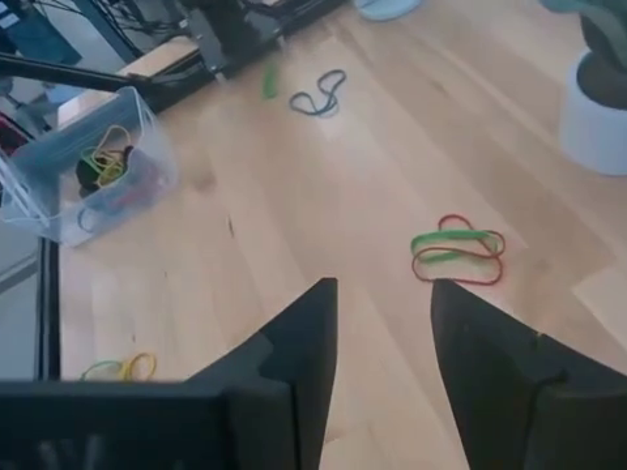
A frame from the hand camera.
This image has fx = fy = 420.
Question: Tell me if the bin @ (84, 165) is nearer to the camera than 100 centimeters. Write 1 for yes and 0 for no.
Answer: 1

Question: How long would a straight line from pixel (361, 310) to pixel (16, 110) be? Reply in plain English.
Answer: About 256.2 centimeters apart.

Question: Depth-wise, which is further back, pixel (16, 110) or pixel (358, 230)? Reply in plain English.
Answer: Probably pixel (16, 110).

Question: What's the depth of pixel (425, 283) in this frame? Reply in plain English.
Answer: It's about 36.8 centimeters away.

